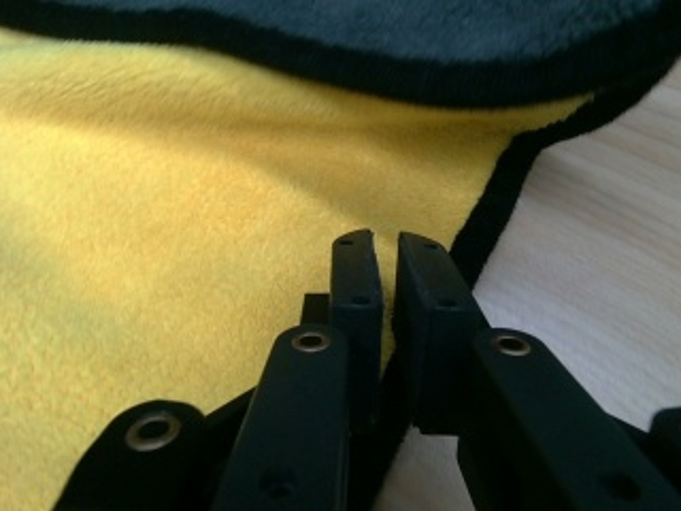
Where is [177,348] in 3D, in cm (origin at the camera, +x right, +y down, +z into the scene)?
(-3.3, 1.9, 9.4)

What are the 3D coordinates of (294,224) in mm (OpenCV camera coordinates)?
(-11, -7, 109)

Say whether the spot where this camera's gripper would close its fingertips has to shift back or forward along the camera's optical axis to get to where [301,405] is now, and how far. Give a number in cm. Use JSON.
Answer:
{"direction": "back", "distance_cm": 5.5}

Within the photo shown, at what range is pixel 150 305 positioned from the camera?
9.8cm

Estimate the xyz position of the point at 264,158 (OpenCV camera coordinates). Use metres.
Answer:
(-0.020, -0.025, 0.120)

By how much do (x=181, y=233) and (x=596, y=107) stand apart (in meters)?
0.125

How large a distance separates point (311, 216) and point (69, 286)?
0.181 ft

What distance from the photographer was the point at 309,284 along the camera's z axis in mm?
101

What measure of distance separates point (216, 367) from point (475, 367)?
0.170 feet

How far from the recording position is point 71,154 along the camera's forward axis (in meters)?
0.118

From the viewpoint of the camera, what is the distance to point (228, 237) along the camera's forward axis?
10.7 cm

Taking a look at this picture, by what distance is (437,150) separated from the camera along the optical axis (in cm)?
11.8

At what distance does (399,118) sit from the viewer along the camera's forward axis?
0.118m

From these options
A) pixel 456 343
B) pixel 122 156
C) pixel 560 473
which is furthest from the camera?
pixel 122 156

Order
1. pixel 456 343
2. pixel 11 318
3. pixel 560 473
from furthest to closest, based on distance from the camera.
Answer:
1. pixel 11 318
2. pixel 456 343
3. pixel 560 473

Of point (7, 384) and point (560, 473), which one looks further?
point (7, 384)

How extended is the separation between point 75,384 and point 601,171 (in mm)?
144

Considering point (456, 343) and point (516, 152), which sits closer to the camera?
point (456, 343)

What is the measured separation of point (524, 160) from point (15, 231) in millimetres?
132

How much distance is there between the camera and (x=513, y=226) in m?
0.118

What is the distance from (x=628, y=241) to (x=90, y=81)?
0.150 m

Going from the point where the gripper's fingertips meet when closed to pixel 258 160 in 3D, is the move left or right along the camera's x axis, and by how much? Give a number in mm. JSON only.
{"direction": "left", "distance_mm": 31}

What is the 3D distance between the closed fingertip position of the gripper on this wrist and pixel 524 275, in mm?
38

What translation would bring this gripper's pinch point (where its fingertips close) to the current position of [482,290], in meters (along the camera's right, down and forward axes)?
(0.025, 0.002, 0.002)

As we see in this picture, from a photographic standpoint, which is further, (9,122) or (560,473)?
(9,122)

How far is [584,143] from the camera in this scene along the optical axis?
138mm

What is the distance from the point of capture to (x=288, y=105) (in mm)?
117
